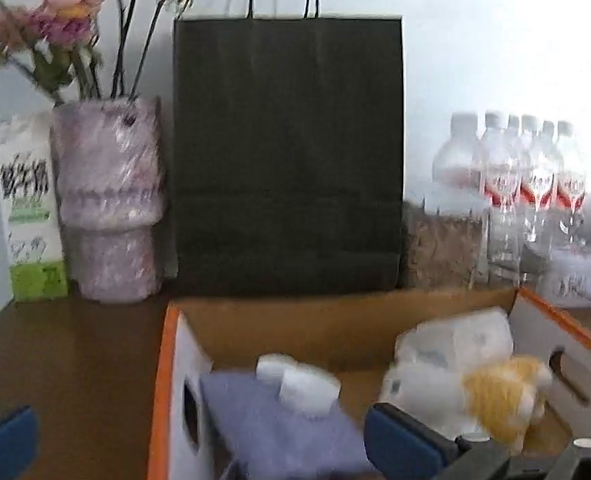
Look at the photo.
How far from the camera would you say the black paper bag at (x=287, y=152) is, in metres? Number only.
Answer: 0.558
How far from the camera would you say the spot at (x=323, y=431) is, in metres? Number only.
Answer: 0.315
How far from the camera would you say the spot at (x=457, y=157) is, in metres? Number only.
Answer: 0.678
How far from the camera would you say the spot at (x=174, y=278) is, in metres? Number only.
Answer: 0.640
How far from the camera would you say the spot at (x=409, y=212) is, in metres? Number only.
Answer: 0.586
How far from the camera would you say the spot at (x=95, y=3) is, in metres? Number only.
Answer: 0.427
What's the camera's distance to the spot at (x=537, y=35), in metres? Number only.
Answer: 0.642
